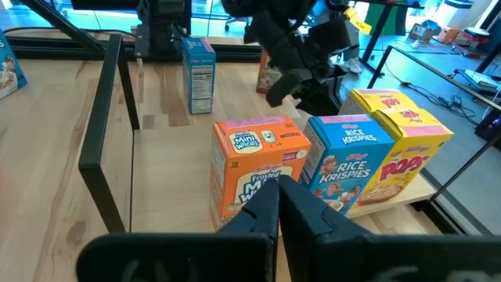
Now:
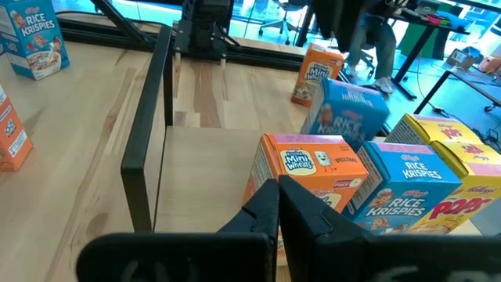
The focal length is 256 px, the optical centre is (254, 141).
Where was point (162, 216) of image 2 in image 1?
[137, 214]
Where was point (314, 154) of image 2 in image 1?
[260, 134]
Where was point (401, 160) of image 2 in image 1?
[342, 129]
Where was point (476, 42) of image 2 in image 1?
[433, 15]
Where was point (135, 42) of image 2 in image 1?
[94, 52]
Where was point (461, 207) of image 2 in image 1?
[405, 166]
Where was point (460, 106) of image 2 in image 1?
[425, 77]
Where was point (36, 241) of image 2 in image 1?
[15, 257]
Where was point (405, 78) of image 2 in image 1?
[372, 57]
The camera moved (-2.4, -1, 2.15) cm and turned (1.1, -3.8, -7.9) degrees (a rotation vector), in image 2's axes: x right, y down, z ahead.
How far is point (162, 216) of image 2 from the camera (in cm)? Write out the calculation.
In image 1: (137, 214)
Lens distortion: small
With the camera's turn undone = (137, 214) rotated by (-1.1, 3.8, 7.9) degrees = (147, 202)
Shift in x = 147 - 162 = -15 px
Pixels from centre = 147 - 254 = -107 px
Depth = (focal length * move right - pixels from centre * move ahead) / shift = (256 * (-2.4) - (-107) * 2.15) / (-15) = (-614.4 - (-230.05)) / (-15) = -384.35 / (-15) = 25.6 cm
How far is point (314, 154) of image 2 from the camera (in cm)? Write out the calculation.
In image 1: (260, 134)
Lens distortion: small
With the camera's turn undone = (260, 134) rotated by (-1.1, 3.8, 7.9) degrees = (278, 141)
Shift in x = 278 - 314 = -36 px
Pixels from centre = 278 - 254 = 24 px
Depth = (focal length * move right - pixels from centre * move ahead) / shift = (256 * (-2.4) - 24 * 2.15) / (-36) = (-614.4 - 51.6) / (-36) = -666 / (-36) = 18.5 cm
